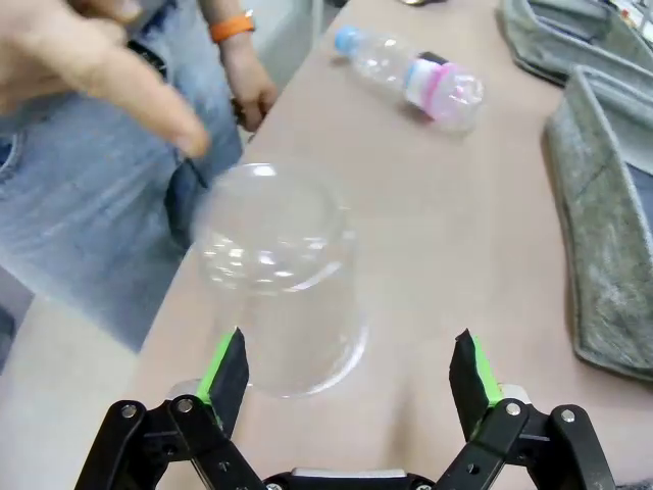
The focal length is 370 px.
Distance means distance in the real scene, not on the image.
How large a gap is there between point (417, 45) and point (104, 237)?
41.0cm

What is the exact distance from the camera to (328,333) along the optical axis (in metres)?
0.214

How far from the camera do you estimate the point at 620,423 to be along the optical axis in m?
0.178

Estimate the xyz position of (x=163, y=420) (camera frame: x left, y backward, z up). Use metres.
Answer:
(0.047, -0.089, -0.048)

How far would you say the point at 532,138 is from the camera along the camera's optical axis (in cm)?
32.1

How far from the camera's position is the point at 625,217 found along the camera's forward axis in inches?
7.05

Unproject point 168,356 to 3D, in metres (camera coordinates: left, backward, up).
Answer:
(0.097, -0.201, -0.064)

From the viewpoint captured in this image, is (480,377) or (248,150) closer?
(480,377)

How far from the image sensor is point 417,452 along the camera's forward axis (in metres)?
0.178

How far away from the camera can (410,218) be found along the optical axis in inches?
10.25

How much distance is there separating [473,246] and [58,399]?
49.42 inches

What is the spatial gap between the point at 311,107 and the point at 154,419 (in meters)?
0.298

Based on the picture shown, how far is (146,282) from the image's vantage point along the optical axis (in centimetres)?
35.9

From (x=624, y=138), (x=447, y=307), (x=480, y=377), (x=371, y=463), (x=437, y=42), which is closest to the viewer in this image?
(x=480, y=377)

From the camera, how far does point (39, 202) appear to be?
20.8 cm

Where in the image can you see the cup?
[278,277]

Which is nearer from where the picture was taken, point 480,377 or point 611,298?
point 480,377

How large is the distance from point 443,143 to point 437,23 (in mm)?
282
